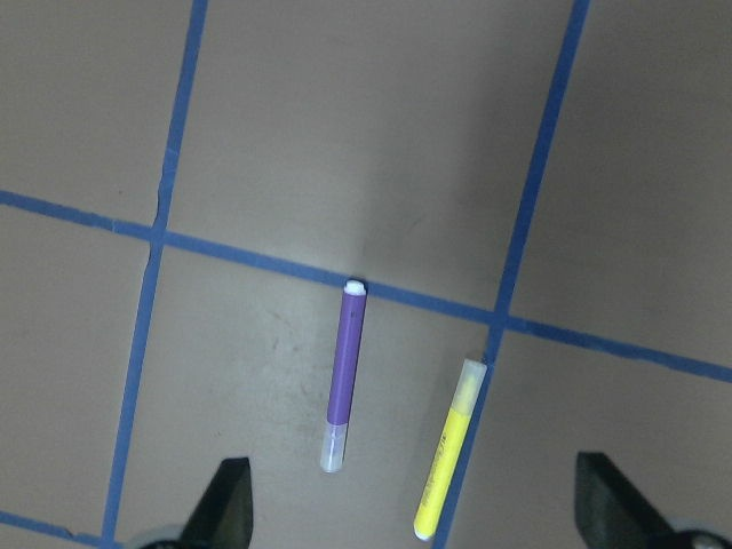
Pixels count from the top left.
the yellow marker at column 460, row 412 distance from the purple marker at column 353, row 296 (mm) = 108
